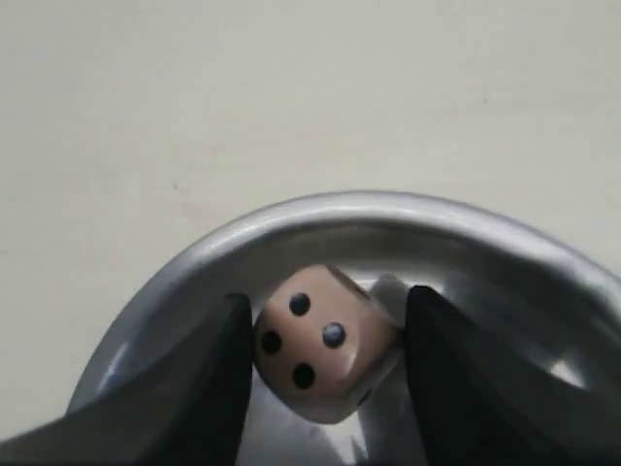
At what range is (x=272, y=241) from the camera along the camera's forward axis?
0.444 feet

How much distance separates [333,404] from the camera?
105 mm

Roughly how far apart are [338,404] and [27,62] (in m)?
0.237

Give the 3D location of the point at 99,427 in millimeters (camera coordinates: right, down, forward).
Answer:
(-27, 28, 62)

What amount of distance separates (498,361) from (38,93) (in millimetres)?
242

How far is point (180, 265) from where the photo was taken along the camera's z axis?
13.7 centimetres

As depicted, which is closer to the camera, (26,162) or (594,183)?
(594,183)

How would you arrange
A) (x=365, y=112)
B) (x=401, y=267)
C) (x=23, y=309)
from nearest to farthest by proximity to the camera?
1. (x=401, y=267)
2. (x=365, y=112)
3. (x=23, y=309)

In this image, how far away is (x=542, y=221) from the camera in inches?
5.81

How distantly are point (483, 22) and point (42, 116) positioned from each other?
0.202 meters

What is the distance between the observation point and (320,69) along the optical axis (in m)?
0.185

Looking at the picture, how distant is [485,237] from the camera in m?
0.114

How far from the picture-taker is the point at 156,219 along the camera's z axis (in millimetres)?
198

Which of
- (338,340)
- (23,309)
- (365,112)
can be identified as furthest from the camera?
(23,309)

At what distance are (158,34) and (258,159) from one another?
0.083 metres

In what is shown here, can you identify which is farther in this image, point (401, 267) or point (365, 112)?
point (365, 112)

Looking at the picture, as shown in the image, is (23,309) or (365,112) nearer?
(365,112)

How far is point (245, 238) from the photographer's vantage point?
0.135 metres

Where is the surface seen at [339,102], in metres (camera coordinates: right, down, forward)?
(0.011, -0.042, 0.180)

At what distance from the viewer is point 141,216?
0.202 metres

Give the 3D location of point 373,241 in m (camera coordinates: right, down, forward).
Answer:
(0.018, 0.008, 0.132)

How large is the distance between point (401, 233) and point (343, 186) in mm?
52

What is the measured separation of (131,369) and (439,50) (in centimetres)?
14.6
